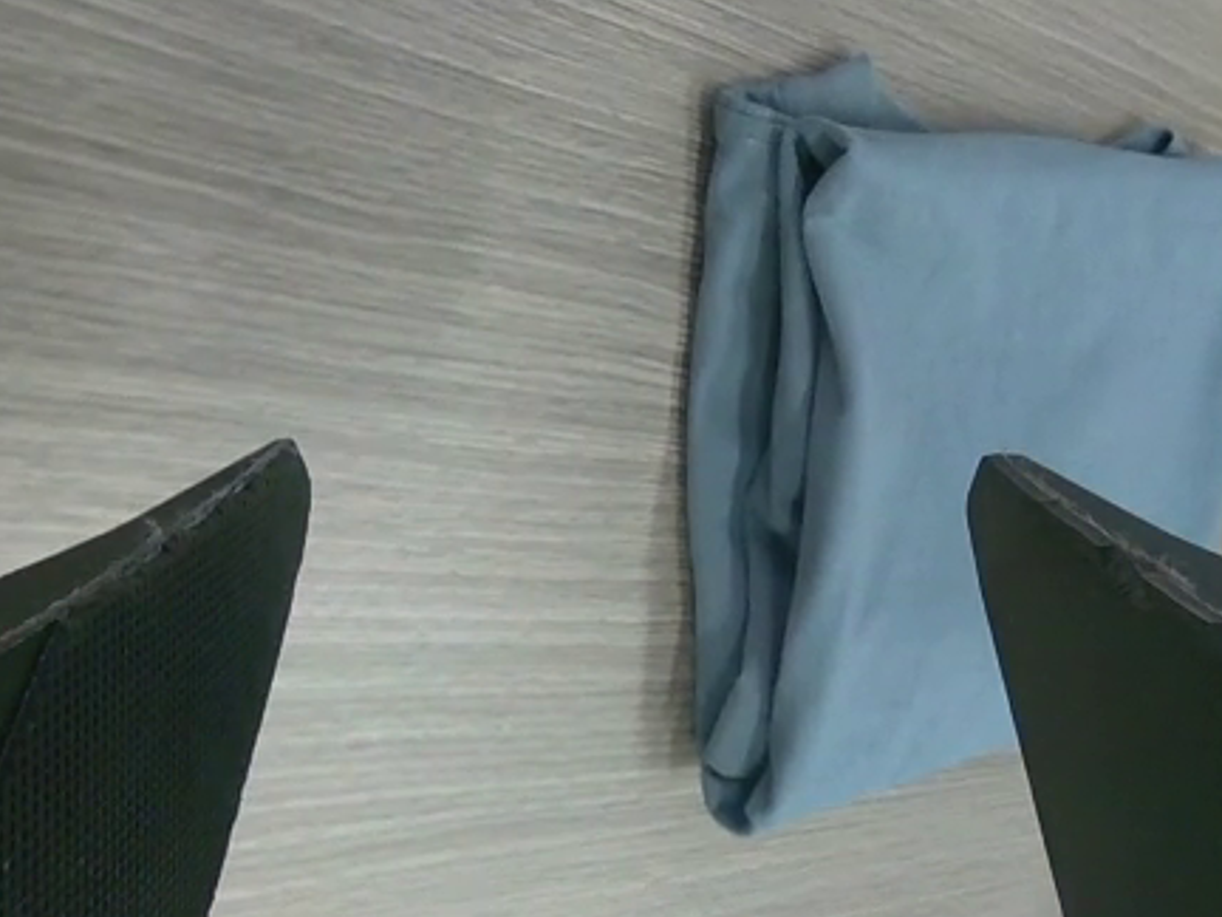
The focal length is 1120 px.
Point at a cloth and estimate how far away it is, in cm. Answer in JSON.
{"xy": [926, 301], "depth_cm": 31.5}
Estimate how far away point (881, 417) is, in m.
0.30
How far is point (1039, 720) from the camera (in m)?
0.12
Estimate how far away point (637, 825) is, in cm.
32.2
